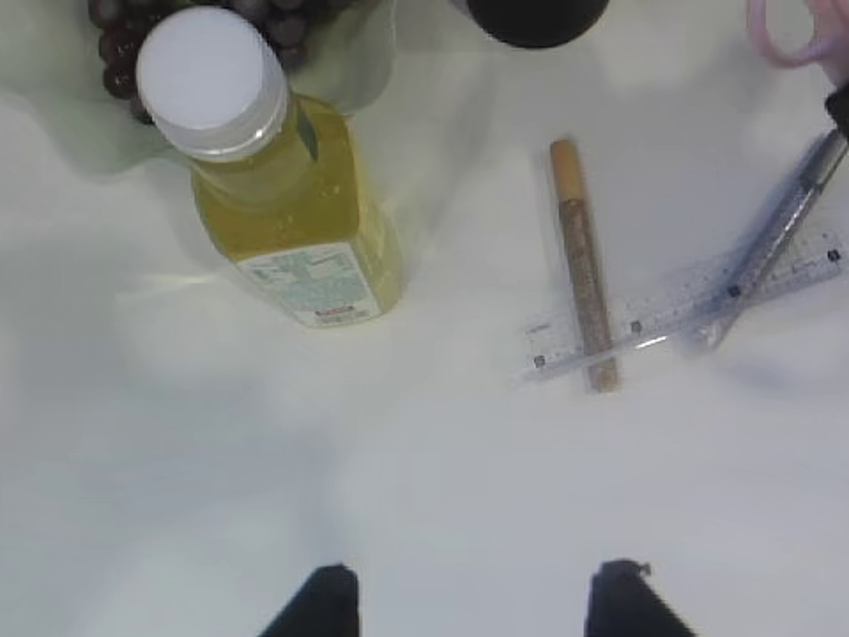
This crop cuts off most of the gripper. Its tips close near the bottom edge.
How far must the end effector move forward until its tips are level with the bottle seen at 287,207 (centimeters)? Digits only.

20.4

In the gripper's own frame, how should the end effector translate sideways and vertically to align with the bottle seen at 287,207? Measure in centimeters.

left: 6.2, up: 2.5

